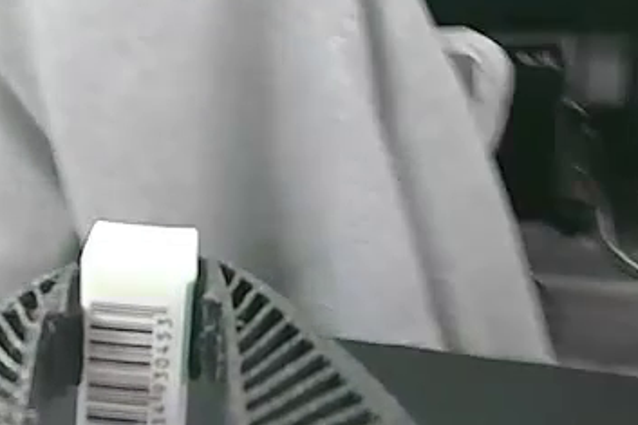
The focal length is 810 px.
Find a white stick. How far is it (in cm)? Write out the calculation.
Position in the image: (138, 387)
Endpoints: (78, 402), (185, 410)
Apparent size = √((185 − 78)² + (410 − 402)²) = 107 px
Physical size ≈ 1.7 cm
Depth = focal length × physical size / apparent size = 810 × 1.7 / 107 = 12.9 cm
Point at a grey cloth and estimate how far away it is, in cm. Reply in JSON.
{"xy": [214, 80], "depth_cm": 71.3}
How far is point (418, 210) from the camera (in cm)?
69.9
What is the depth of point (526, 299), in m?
0.698
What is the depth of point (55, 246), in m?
0.877
